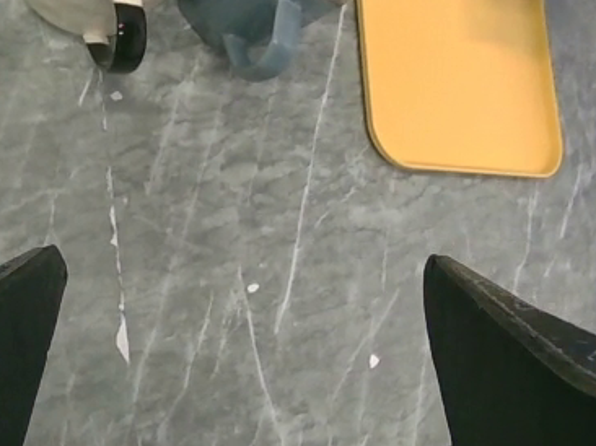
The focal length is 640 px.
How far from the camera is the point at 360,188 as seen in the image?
458 mm

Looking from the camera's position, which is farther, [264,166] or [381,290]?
[381,290]

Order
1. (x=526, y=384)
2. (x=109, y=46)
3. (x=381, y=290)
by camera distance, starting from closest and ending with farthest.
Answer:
(x=526, y=384) < (x=109, y=46) < (x=381, y=290)

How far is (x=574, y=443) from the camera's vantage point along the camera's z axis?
7.9cm

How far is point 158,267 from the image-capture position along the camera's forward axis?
36.7 cm

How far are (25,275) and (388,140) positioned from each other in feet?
1.241

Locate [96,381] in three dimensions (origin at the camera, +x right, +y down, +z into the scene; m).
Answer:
(-0.107, 0.085, 0.339)

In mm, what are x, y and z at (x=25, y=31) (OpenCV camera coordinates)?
(-150, -105, 338)

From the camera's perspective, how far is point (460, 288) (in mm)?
123

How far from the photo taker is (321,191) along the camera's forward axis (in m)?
0.439

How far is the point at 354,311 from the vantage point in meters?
0.441

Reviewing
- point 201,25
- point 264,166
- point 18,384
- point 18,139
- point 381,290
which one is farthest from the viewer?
point 381,290

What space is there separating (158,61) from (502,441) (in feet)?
1.086

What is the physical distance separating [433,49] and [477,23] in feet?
0.221

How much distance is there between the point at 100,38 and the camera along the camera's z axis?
34.0cm

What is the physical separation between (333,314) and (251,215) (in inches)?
3.47

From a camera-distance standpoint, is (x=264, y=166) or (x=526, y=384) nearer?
(x=526, y=384)

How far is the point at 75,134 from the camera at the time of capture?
34.8 centimetres

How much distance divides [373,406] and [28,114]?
288 millimetres

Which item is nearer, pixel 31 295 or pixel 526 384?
pixel 526 384

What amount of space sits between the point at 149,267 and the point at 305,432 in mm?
146

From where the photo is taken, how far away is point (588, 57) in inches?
25.55

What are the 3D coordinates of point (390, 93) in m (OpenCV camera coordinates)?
(0.069, -0.098, 0.484)
